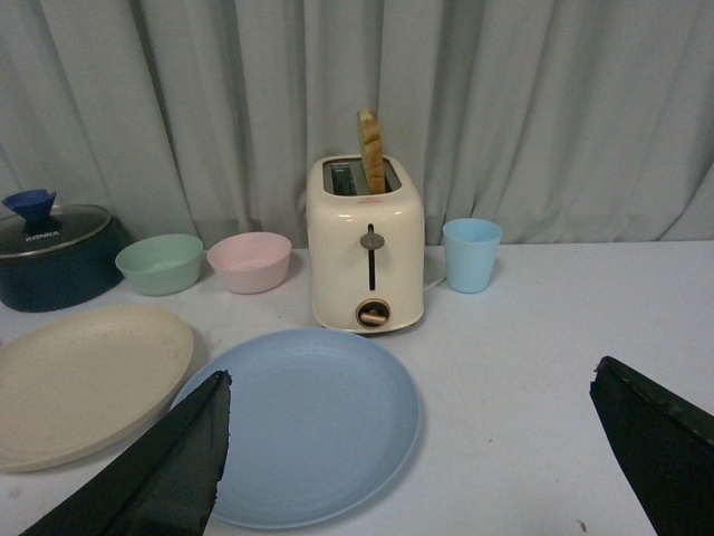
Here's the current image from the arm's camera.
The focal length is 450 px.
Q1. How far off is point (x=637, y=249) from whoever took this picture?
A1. It's about 70.1 cm away.

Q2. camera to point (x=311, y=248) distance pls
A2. Approximately 49.4 cm.

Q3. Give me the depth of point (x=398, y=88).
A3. Depth: 56.8 cm.

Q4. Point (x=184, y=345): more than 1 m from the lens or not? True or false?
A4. False.

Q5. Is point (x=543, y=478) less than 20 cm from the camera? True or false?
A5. False.

